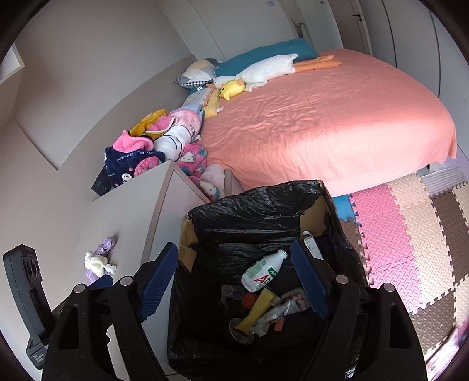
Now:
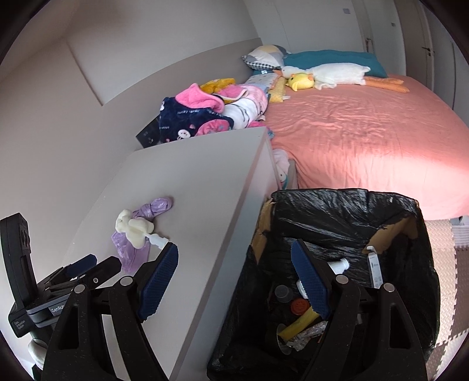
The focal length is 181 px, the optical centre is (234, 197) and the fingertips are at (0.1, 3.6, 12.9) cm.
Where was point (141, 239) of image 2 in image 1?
[101, 270]
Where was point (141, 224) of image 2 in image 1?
[98, 259]
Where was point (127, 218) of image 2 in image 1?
[90, 258]
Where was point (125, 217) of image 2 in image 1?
[89, 257]
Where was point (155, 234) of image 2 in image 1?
[108, 264]
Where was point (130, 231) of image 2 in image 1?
[93, 266]
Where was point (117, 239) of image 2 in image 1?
[89, 274]
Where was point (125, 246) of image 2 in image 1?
[93, 278]
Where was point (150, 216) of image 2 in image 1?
[104, 252]
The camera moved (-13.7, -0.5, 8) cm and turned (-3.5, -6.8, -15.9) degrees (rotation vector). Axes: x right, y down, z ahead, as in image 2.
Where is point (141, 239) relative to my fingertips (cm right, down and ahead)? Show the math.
In image 1: (101, 270)
Lens distortion: too large to triangulate
Depth by eye ≈ 24.1 cm
Right of the camera ≈ -14.1 cm
Down from the camera ≈ 6.4 cm
Offset = (right, down, depth) - fingertips = (-14.1, 6.4, 24.1) - (0.1, 3.6, 12.9) = (-14.2, 2.8, 11.2) cm
Is that point where the fingertips would close? no
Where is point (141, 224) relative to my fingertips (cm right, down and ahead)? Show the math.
In image 1: (98, 259)
Lens distortion: too large to triangulate
Depth by eye ≈ 24.2 cm
Right of the camera ≈ -13.9 cm
Down from the camera ≈ 4.0 cm
Offset = (right, down, depth) - fingertips = (-13.9, 4.0, 24.2) - (0.1, 3.6, 12.9) = (-14.0, 0.4, 11.3) cm
Is that point where the fingertips would close? no
